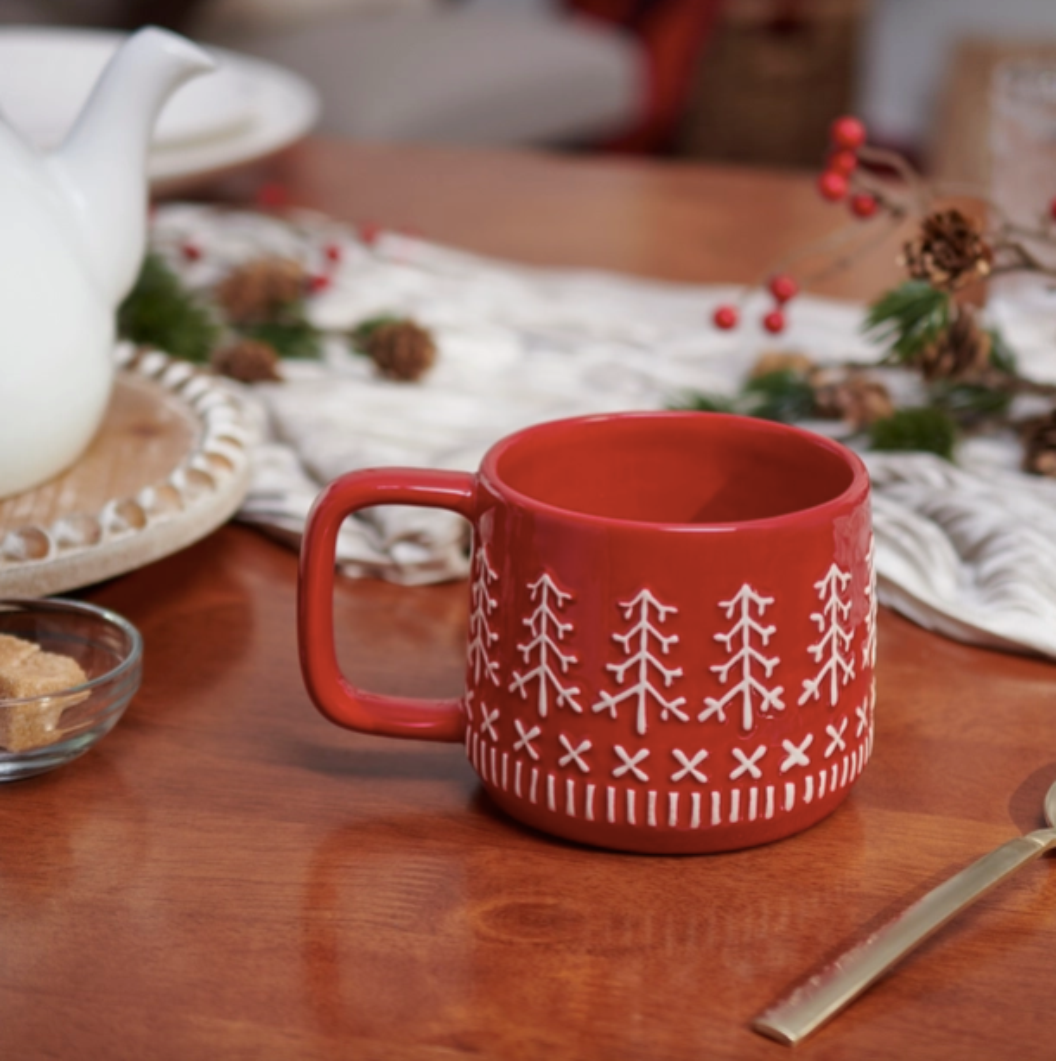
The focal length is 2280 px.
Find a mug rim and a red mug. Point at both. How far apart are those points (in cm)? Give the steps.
Mug rim: at (707, 527), depth ≈ 50.6 cm
Red mug: at (640, 626), depth ≈ 51.2 cm
Offset in the image plane ≈ 2.7 cm
Depth offset = 51.2 - 50.6 = 0.6 cm
Straight-line distance = √(offset in the image plane² + depth offset²) = √(2.7² + 0.6²) = 2.8 cm
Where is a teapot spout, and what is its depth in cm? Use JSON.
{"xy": [121, 151], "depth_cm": 68.1}
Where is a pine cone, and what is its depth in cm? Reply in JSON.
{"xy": [261, 289], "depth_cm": 88.0}
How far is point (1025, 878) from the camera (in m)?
0.528
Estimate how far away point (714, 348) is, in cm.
88.3
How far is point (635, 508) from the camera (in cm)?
58.0
